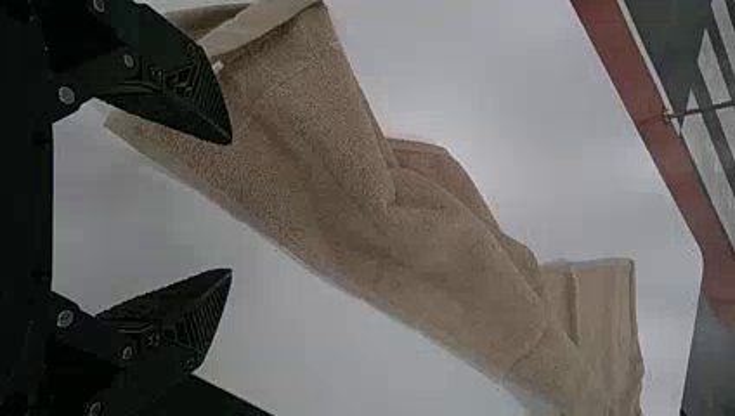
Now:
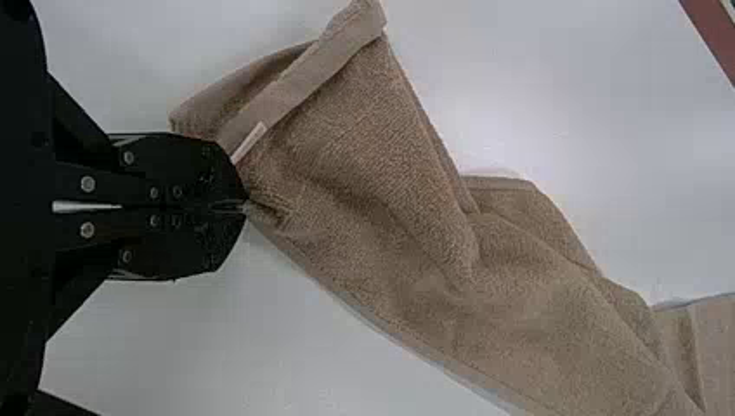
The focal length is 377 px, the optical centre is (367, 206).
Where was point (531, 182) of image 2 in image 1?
[445, 149]
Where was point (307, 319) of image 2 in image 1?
[244, 242]
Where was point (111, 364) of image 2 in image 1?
[64, 261]
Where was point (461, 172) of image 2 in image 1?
[386, 134]
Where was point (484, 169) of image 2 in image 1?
[403, 135]
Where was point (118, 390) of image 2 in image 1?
[69, 285]
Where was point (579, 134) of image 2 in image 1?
[484, 117]
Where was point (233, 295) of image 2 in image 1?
[179, 213]
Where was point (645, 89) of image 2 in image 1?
[539, 89]
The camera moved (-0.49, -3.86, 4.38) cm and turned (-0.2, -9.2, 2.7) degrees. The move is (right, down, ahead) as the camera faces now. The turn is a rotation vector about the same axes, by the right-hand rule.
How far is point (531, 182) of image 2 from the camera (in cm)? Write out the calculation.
Same point in image 1: (445, 149)
Lens distortion: small
With the camera's turn undone = (445, 149) rotated by (0.2, 9.2, -2.7) degrees = (508, 140)
Parallax in y = 140 - 182 = -42 px
Pixels from centre = 140 - 206 = -66 px
Depth = (focal length × move down - pixels from centre × move ahead) / parallax = (377 × (-3.86) - (-66) × 4.38) / (-42) = (-1455.22 - (-289.08)) / (-42) = -1166.14 / (-42) = 27.8 cm
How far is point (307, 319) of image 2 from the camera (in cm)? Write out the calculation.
Same point in image 1: (244, 242)
Lens distortion: small
With the camera's turn undone = (244, 242) rotated by (0.2, 9.2, -2.7) degrees = (310, 243)
Parallax in y = 243 - 319 = -76 px
Pixels from centre = 243 - 206 = 37 px
Depth = (focal length × move down - pixels from centre × move ahead) / parallax = (377 × (-3.86) - 37 × 4.38) / (-76) = (-1455.22 - 162.06) / (-76) = -1617.28 / (-76) = 21.3 cm
